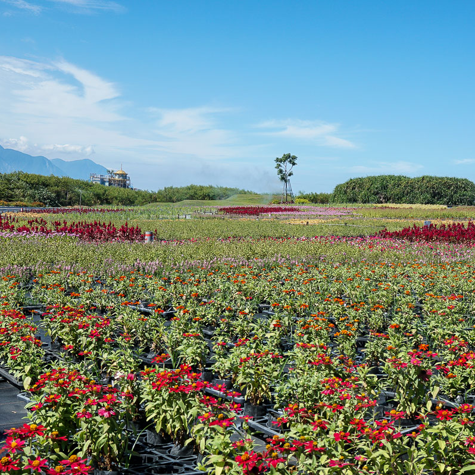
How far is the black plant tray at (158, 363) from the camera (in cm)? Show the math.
Edges: (138, 359), (171, 362)
Physical span: about 34.8 cm
Span in pixels = sqrt((171 - 138)^2 + (362 - 359)^2) = 33 px
Focal length: about 450 px
Depth = focal length * physical span / span in pixels = 450 * 34.8 / 33 = 474.5 cm
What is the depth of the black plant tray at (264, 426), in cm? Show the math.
Edges: (248, 419), (280, 432)
Physical span: about 26.4 cm
Span in pixels = sqrt((280 - 248)^2 + (432 - 419)^2) = 35 px
Depth = focal length * physical span / span in pixels = 450 * 26.4 / 35 = 339.4 cm
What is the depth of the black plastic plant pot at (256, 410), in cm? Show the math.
Edges: (243, 409), (266, 412)
Physical span: about 19.1 cm
Span in pixels = sqrt((266 - 243)^2 + (412 - 409)^2) = 23 px
Depth = focal length * physical span / span in pixels = 450 * 19.1 / 23 = 373.7 cm
